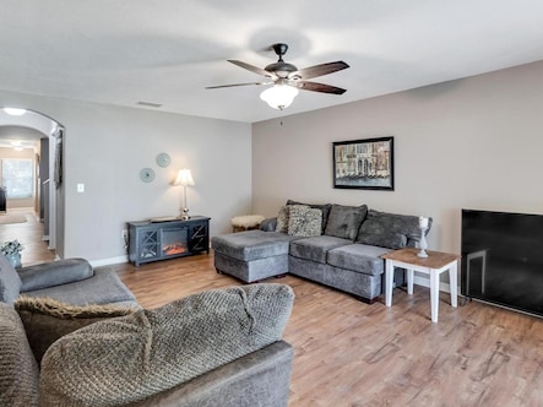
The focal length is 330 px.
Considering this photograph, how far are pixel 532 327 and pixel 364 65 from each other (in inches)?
110

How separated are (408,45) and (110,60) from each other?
2665 millimetres

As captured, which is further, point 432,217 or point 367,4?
point 432,217

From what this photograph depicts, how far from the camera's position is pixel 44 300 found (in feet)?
4.00

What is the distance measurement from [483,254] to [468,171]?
0.91 metres

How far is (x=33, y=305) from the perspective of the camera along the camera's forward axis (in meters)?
1.22

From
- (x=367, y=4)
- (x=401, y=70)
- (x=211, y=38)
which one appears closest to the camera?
(x=367, y=4)

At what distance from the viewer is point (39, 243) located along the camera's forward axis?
22.9 feet

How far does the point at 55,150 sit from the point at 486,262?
625 centimetres

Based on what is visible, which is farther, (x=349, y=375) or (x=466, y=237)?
(x=466, y=237)

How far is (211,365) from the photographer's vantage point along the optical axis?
0.98 metres

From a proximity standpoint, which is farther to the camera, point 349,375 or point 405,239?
point 405,239

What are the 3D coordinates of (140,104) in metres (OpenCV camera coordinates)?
(-1.92, -1.48, 4.95)

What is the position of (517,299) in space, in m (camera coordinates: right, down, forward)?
(2.30, 0.89, 2.95)

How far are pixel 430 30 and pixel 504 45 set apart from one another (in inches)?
31.5

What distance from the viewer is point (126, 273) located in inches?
184

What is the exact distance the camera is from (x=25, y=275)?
2.71 metres

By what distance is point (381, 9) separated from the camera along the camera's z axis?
2.03 meters

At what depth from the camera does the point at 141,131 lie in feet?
17.2

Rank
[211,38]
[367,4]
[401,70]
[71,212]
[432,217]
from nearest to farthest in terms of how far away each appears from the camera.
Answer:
[367,4], [211,38], [401,70], [432,217], [71,212]

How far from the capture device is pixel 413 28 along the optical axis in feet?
7.45

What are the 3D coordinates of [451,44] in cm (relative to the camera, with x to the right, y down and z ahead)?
(149, -131, 253)

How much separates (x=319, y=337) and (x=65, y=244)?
12.5ft
